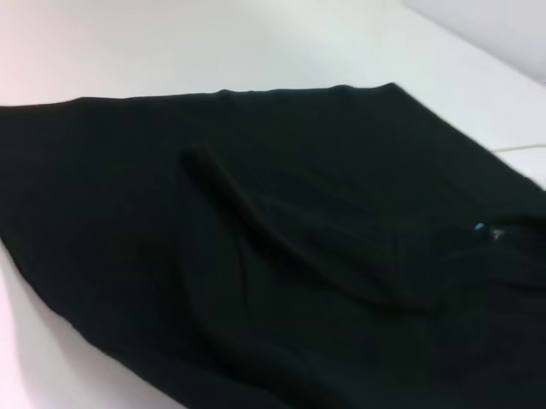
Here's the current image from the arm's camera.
[request] camera to pixel (418, 164) distance pls
Measure in centimeters. Digits only.
[reply] 54.3
[request] Measure the straight-line distance from pixel (88, 33) to pixel (418, 164). Measure in centimeters. Digits only.
[reply] 38.4
[request] So how far away from us is pixel (176, 165) in this picture, in centimeters? Digits only.
[reply] 40.8
[request] Is pixel (148, 331) less than 66 centimeters from the camera?
[reply] Yes.
